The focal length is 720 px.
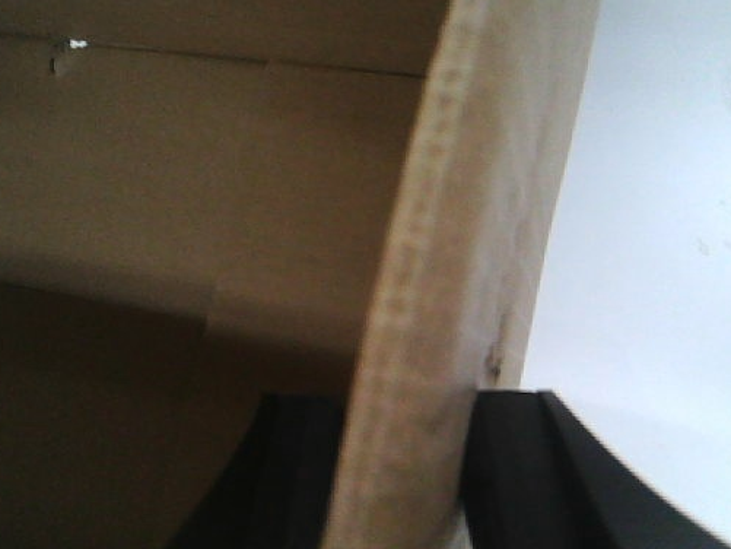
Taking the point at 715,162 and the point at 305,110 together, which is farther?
the point at 715,162

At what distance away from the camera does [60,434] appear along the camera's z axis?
1.163 feet

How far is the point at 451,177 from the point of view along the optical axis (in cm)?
7.0

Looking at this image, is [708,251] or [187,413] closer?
[187,413]

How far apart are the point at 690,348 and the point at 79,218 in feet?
1.23

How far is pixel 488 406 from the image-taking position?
0.10m

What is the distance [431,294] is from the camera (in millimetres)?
71

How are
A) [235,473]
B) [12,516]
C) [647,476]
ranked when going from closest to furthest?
1. [235,473]
2. [12,516]
3. [647,476]

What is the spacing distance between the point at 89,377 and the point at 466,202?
1.071ft

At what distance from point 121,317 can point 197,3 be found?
0.16 m

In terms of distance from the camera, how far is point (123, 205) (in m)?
0.37

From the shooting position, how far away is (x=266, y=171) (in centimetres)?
35.8

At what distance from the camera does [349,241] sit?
0.34 meters

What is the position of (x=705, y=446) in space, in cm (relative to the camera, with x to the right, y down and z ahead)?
(20.8, 10.5, 43.8)

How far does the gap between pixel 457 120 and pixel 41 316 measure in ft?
1.15

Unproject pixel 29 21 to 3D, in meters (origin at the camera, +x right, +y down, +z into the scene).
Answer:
(-0.173, -0.131, 0.377)

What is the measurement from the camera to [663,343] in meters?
0.46

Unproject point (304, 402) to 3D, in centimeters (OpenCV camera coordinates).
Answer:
(-0.9, 1.8, 10.3)

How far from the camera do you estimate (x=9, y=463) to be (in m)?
0.35

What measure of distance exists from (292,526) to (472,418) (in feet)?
0.09

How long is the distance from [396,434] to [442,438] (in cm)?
1.2

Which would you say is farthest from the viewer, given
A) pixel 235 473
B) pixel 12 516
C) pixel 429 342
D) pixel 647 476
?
pixel 647 476

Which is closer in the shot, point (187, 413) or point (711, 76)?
point (187, 413)
